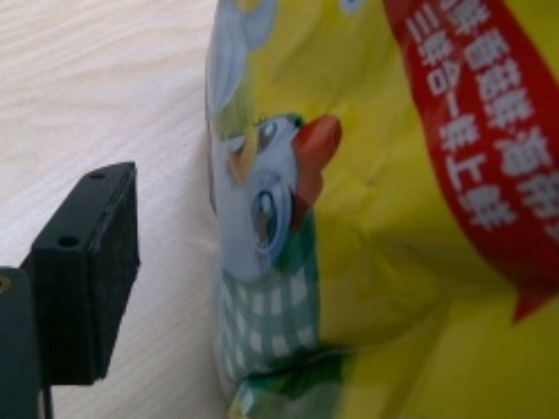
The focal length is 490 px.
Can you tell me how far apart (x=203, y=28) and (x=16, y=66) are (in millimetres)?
80

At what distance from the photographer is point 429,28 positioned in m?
0.05

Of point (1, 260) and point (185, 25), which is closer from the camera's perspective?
point (1, 260)

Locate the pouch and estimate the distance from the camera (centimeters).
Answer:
(469, 183), 4.5 centimeters

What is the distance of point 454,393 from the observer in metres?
0.04

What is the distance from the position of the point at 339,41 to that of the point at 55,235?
5.9 centimetres

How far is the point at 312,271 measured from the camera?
61 mm

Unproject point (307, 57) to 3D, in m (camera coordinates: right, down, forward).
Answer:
(0.004, -0.021, 0.067)

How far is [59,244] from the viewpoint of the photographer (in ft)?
0.27

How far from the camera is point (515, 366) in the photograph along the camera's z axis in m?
0.04

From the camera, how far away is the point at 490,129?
44mm

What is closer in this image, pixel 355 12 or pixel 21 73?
pixel 355 12

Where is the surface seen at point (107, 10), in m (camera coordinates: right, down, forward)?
(-0.074, -0.086, 0.202)

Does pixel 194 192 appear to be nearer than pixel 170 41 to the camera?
Yes

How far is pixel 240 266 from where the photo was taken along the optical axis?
80 mm

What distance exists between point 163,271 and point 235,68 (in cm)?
8.8

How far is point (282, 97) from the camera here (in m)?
0.07

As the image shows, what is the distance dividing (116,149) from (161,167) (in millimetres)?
18
